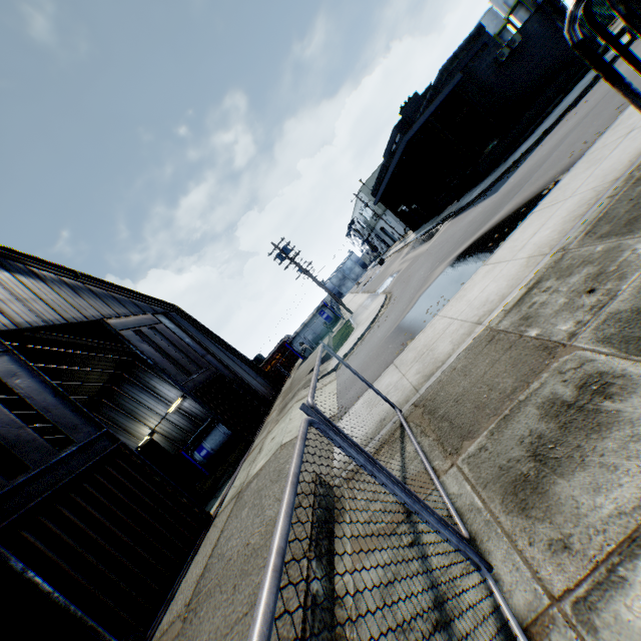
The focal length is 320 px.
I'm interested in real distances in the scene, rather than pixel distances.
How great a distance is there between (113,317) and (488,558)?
20099mm

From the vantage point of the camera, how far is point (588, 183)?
705 centimetres

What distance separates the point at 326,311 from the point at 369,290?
5.71 m

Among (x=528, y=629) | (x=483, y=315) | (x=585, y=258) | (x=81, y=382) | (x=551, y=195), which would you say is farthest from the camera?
(x=81, y=382)

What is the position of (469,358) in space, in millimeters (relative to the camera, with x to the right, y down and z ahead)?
(2719, 687, 5859)

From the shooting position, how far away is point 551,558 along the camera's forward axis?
8.25 ft

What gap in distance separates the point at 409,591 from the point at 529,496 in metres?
1.61

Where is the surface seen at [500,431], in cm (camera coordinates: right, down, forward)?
(220, 136, 393)

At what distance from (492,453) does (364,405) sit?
5092 millimetres

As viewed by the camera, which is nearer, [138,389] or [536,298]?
[536,298]

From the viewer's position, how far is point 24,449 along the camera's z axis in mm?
9156

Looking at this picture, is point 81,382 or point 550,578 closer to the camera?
point 550,578

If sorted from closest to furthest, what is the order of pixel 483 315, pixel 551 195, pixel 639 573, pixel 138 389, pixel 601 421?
pixel 639 573, pixel 601 421, pixel 483 315, pixel 551 195, pixel 138 389

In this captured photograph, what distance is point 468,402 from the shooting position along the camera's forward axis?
16.1ft

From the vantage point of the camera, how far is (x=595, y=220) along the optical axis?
18.6ft

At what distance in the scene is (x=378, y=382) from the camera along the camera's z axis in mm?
9180

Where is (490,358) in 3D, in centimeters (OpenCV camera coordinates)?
(280, 62, 528)

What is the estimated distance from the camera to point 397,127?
99.8 ft

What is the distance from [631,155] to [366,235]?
219 ft

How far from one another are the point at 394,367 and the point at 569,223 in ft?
16.6

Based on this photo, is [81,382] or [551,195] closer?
[551,195]

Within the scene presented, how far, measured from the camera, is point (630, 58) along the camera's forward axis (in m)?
3.39

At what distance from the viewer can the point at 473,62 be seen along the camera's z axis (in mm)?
21844
